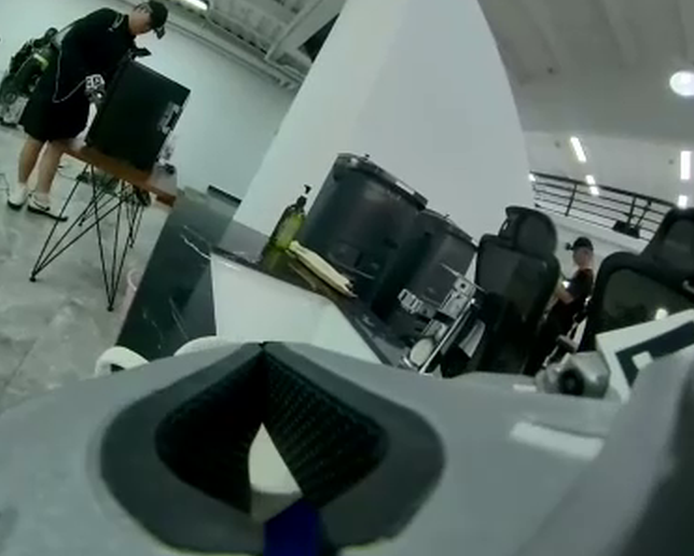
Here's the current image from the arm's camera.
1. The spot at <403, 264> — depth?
The depth of the spot at <403, 264> is 2.16 metres.
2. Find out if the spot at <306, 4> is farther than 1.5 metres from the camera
Yes.
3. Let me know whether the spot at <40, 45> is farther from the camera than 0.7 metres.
Yes.
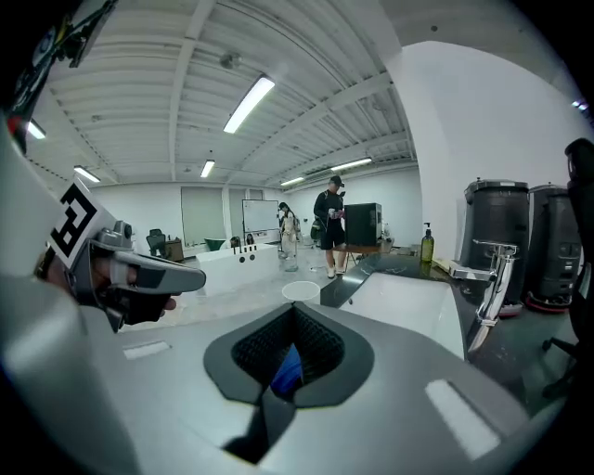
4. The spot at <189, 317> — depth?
The depth of the spot at <189, 317> is 1.45 metres.
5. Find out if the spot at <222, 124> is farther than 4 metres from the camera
No.
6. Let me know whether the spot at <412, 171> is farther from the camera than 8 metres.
No.
